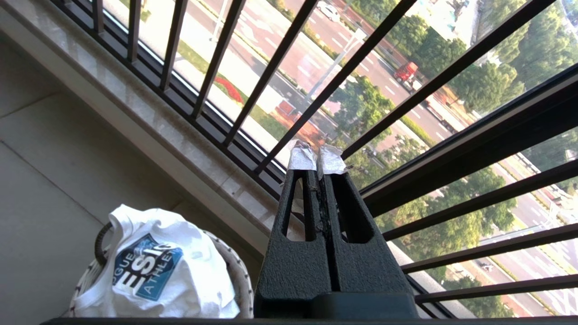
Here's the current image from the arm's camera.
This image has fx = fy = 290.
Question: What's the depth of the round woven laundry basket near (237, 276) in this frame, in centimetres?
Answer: 66.2 cm or so.

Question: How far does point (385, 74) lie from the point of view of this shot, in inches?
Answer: That's 19.2 in.

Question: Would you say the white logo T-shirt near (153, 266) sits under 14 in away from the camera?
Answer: No.

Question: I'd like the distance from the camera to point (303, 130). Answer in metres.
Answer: About 0.645 m.

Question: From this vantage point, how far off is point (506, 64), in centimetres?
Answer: Point (506, 64) sits about 42.1 cm away.

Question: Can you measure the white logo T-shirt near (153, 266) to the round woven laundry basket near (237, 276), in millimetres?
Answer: Straight line: 188 mm.

